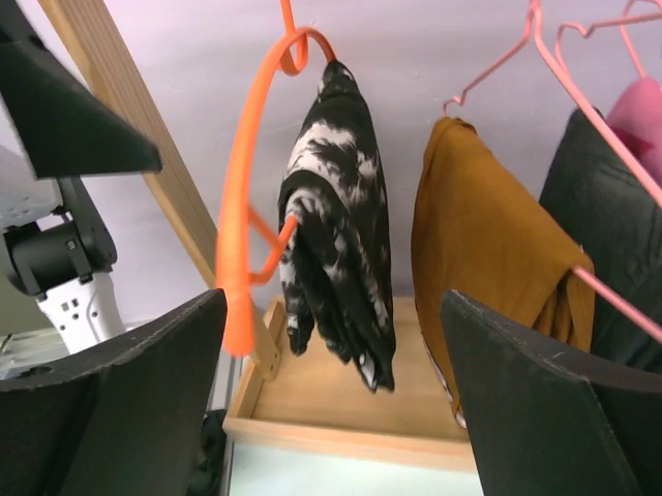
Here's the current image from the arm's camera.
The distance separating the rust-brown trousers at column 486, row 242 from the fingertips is 9.0 inches.
